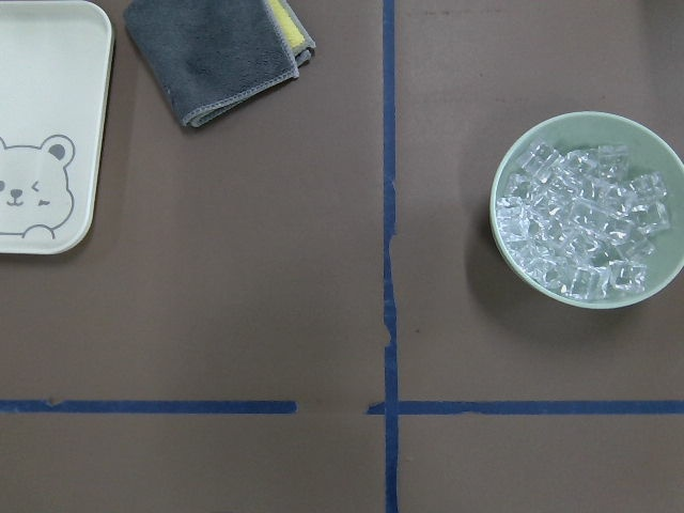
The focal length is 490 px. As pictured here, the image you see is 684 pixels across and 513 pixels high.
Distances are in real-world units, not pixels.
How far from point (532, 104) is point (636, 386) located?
0.233m

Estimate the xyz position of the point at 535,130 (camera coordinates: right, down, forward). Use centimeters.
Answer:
(13.3, -8.6, 34.2)

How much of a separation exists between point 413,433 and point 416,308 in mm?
93

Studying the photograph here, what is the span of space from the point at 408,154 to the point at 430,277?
102mm

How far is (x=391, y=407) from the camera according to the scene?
1.227 feet

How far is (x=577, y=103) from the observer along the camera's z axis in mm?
401

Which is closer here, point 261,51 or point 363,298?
point 363,298

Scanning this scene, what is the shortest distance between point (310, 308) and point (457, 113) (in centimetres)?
19.9

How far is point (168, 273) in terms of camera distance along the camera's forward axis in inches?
15.72

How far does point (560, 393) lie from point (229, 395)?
0.251 metres

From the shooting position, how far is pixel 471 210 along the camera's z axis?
39.3 centimetres

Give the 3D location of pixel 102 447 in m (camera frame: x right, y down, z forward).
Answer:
(-0.187, 0.149, 0.382)

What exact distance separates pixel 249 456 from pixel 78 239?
0.220 m

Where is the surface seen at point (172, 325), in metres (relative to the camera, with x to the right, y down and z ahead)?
(-0.136, 0.056, 0.393)

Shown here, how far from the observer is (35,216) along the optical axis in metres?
0.410

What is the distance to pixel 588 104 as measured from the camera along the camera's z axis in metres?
0.400

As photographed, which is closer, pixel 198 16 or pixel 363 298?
pixel 363 298

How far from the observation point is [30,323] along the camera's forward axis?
0.400m

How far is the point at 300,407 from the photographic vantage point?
0.378 m

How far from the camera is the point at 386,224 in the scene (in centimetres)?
39.5
